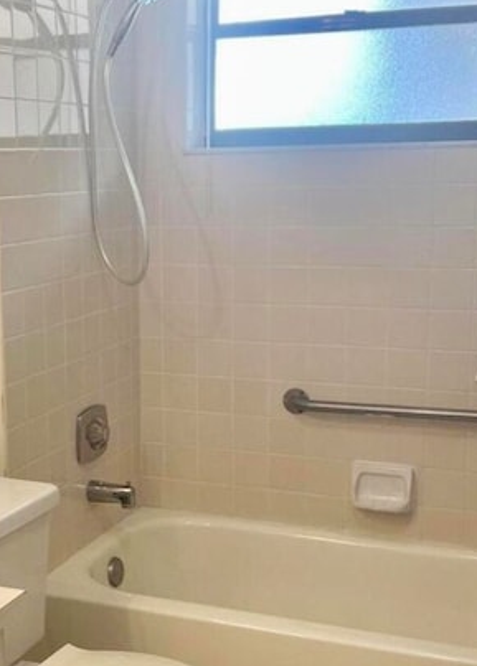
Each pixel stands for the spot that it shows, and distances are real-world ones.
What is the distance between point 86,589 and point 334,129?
145 cm

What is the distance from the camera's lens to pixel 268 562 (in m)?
3.24

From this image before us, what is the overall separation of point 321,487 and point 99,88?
1323 millimetres

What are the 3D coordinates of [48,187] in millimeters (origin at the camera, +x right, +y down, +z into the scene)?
(-487, -374, 2771)

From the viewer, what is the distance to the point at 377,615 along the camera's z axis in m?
3.14

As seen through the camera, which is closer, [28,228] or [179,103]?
[28,228]

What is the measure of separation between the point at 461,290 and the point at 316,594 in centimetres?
97

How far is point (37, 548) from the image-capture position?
2.36m

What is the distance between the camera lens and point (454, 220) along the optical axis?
3.03m

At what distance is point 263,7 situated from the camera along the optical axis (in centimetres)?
322

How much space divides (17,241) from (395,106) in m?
1.16

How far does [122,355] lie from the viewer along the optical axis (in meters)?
3.26

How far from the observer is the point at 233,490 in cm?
336

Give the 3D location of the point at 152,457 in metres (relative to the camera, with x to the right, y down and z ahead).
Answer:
(-0.27, 0.40, 3.43)

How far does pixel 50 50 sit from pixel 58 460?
1.07m

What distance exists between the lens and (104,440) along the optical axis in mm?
3083

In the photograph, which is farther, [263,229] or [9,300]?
[263,229]

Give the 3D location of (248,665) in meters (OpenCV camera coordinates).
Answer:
(0.02, 0.80, 2.61)

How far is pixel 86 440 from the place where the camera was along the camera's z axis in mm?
3000

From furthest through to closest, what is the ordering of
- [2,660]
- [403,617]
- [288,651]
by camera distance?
[403,617] → [288,651] → [2,660]

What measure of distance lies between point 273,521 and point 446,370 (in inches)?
27.7

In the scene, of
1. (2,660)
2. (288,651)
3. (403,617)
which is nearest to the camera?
(2,660)

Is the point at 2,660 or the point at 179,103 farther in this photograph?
the point at 179,103
